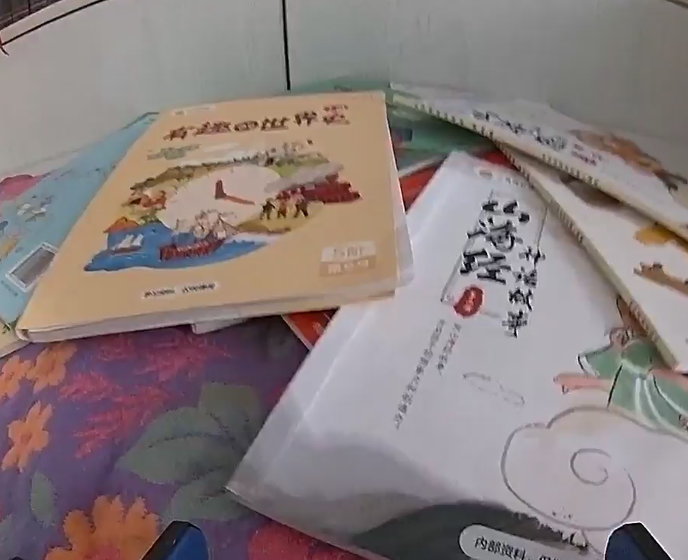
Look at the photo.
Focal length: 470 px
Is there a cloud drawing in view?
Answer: Yes
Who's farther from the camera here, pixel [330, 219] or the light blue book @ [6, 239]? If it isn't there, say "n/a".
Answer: The light blue book @ [6, 239], I'd say.
